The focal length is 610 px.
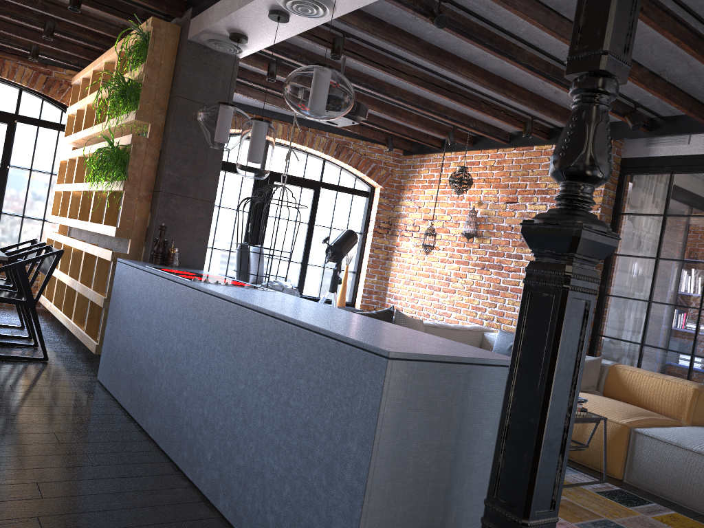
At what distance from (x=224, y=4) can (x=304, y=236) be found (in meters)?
41.7

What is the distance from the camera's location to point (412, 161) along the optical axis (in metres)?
7.73

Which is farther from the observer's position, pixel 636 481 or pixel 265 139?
pixel 636 481

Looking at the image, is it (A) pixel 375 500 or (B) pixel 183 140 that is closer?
(A) pixel 375 500

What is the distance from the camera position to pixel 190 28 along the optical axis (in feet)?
13.8

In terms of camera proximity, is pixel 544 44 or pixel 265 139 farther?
pixel 544 44

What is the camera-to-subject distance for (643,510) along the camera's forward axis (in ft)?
10.9

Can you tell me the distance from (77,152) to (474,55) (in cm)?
373

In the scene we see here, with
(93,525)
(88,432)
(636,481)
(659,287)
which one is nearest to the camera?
(93,525)

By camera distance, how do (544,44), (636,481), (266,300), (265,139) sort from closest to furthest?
(266,300) → (265,139) → (636,481) → (544,44)

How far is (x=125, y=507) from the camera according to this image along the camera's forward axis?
233 centimetres

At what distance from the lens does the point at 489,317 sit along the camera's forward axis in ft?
20.9

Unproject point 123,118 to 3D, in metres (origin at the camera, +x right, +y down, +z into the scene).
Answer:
(-1.68, -1.10, 4.49)

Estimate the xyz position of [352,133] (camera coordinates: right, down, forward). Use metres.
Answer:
(0.00, -1.69, 7.64)

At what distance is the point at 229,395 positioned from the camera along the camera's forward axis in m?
2.48

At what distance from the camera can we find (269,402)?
86.7 inches

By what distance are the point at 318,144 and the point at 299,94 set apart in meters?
4.68

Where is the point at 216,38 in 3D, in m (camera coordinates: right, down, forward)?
(-0.90, -1.53, 4.06)

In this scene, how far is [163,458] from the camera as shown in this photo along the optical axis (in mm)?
2903

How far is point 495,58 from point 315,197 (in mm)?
3764

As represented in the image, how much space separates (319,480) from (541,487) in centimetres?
66

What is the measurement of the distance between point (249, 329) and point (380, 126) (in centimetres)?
474

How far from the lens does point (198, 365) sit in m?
2.77
